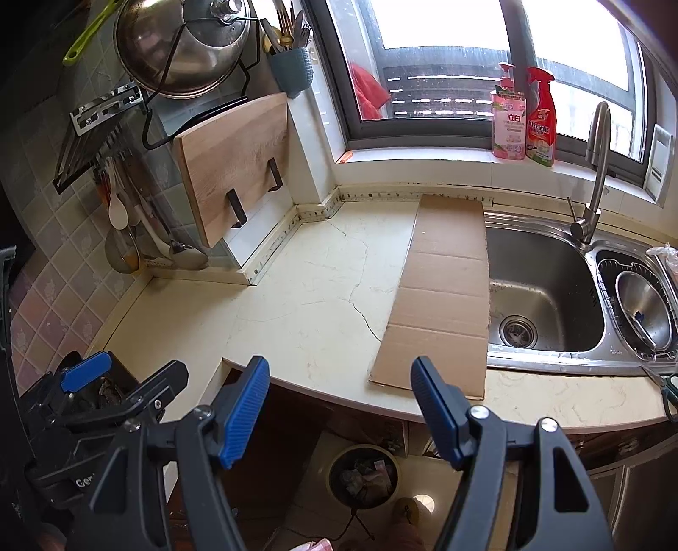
The depth of the spot at pixel [412, 452] exceeds that of the spot at pixel [358, 241] by 165 mm.
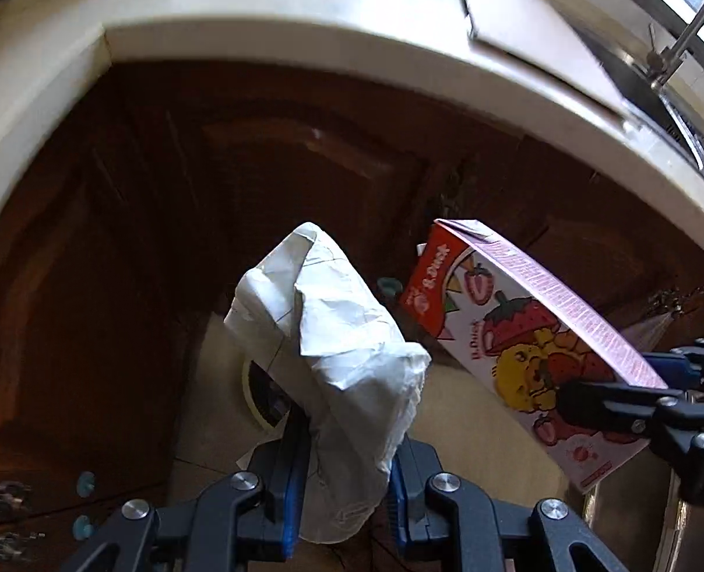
The depth of the spot at pixel [490, 164] exceeds that of the spot at pixel [531, 312] by 138 mm.
